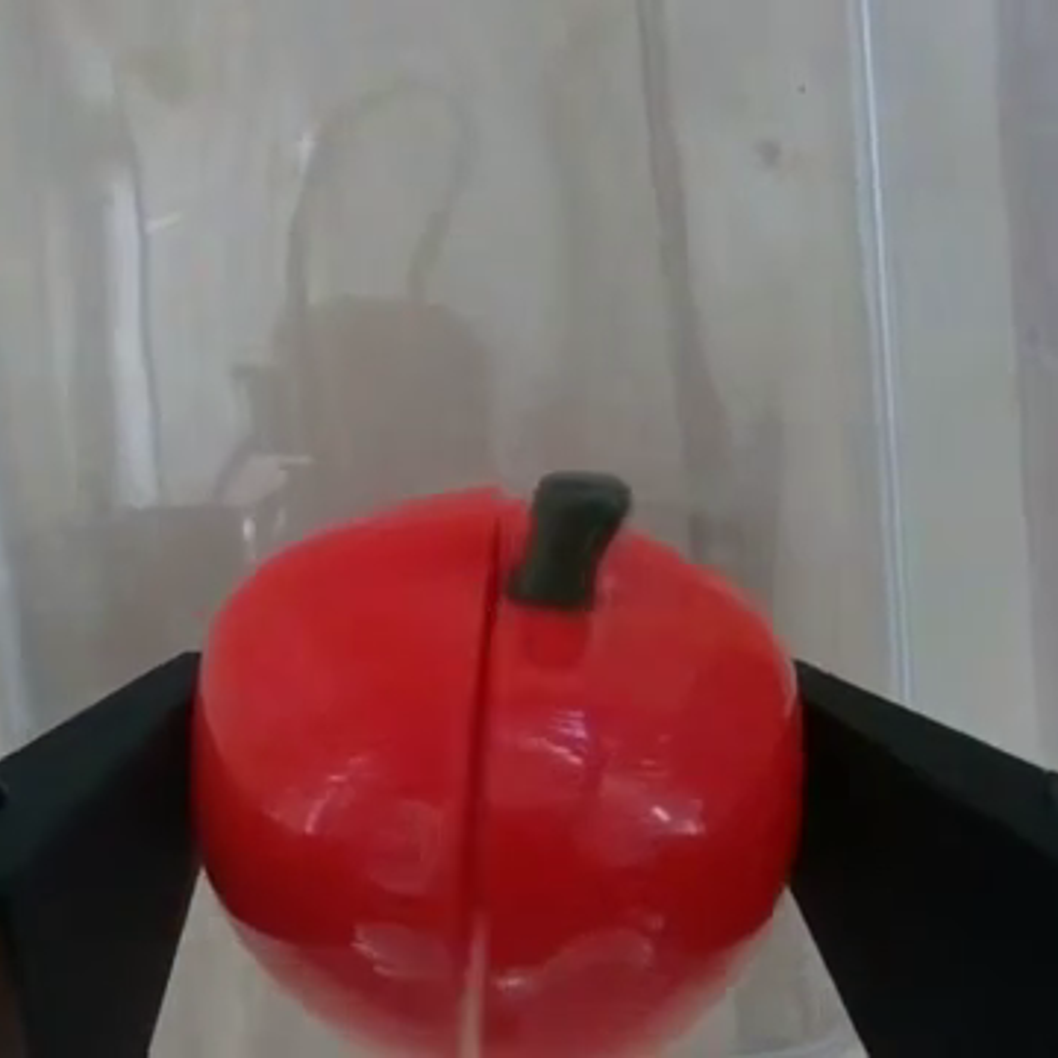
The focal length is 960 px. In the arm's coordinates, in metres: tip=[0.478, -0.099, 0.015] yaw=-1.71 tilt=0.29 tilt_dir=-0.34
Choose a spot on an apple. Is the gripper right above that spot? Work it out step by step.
Apple: pixel (492, 771)
Spot straight below the gripper: (492, 703)
Error right in the image ≈ -0.006 m
Error up in the image ≈ 0.004 m
Image right, in the arm's axes = (cos(yaw), sin(yaw)) = (cos(-1.71), sin(-1.71)) = (-0.139, -0.990)
Image up, in the arm's axes = (-sin(yaw), cos(yaw)) = (0.990, -0.139)
Move = error right * image right + error up * image up = -0.006 * (-0.139, -0.990) + 0.004 * (0.990, -0.139) = (0.005, 0.005) m
Target = tip + move = (0.478, -0.099) + (0.005, 0.005) = (0.483, -0.094) m
Distance to move = sqrt(0.005^2 + 0.005^2) = 0.007 m
Lined up (within 0.02 m)? 0.007 < 0.02, so yes
